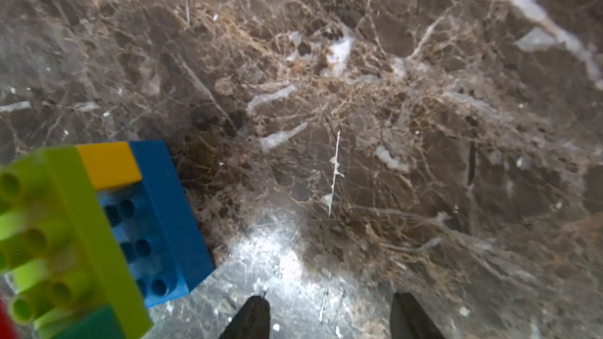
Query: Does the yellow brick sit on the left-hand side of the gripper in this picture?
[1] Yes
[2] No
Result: [1]
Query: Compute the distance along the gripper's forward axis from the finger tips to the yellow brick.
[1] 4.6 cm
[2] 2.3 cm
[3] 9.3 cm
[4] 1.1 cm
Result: [2]
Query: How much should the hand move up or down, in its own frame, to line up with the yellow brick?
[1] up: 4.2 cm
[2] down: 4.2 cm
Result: [1]
